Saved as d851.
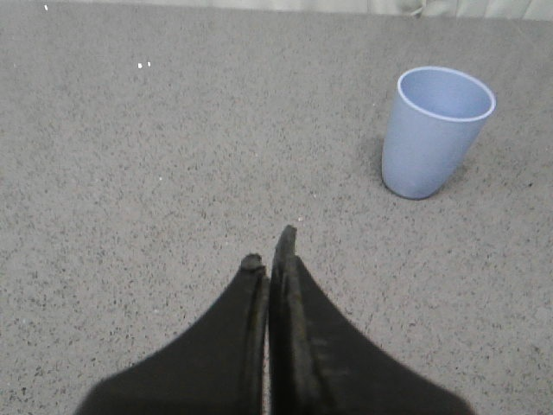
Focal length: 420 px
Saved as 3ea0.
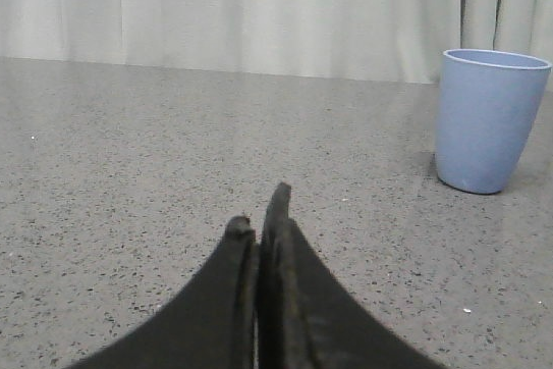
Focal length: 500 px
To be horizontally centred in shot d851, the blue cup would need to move left.
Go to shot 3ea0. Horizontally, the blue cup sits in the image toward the right.
